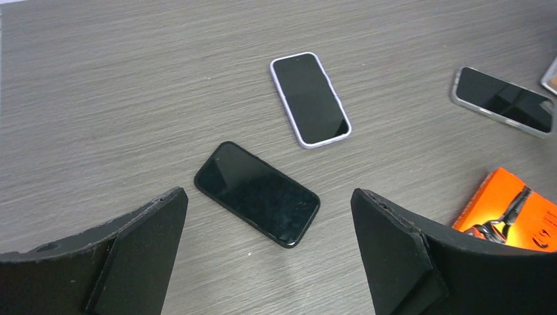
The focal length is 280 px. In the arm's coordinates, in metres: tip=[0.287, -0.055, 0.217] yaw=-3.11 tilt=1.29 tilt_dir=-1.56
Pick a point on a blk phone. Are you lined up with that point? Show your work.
Blk phone: at (238, 180)
Going straight down, the gripper lands at: (265, 243)
Error right in the image ≈ -0.035 m
Error up in the image ≈ 0.075 m
Image right, in the arm's axes = (cos(yaw), sin(yaw)) = (cos(-3.11), sin(-3.11)) = (-1.000, -0.032)
Image up, in the arm's axes = (-sin(yaw), cos(yaw)) = (0.032, -1.000)
Move = error right * image right + error up * image up = -0.035 * (-1.000, -0.032) + 0.075 * (0.032, -1.000) = (0.037, -0.074) m
Target = tip + move = (0.287, -0.055) + (0.037, -0.074) = (0.324, -0.129) m
Distance to move = sqrt(0.037^2 + (-0.074)^2) = 0.083 m
Lined up (within 0.02 m)? 0.083 >= 0.02, so no
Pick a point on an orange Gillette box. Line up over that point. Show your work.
Orange Gillette box: at (507, 216)
Going straight down, the gripper lands at: (265, 243)
Error right in the image ≈ 0.299 m
Error up in the image ≈ 0.030 m
Image right, in the arm's axes = (cos(yaw), sin(yaw)) = (cos(-3.11), sin(-3.11)) = (-1.000, -0.032)
Image up, in the arm's axes = (-sin(yaw), cos(yaw)) = (0.032, -1.000)
Move = error right * image right + error up * image up = 0.299 * (-1.000, -0.032) + 0.030 * (0.032, -1.000) = (-0.298, -0.040) m
Target = tip + move = (0.287, -0.055) + (-0.298, -0.040) = (-0.011, -0.095) m
Distance to move = sqrt((-0.298)^2 + (-0.040)^2) = 0.301 m
Already lined up (within 0.02 m)? 0.301 >= 0.02, so no
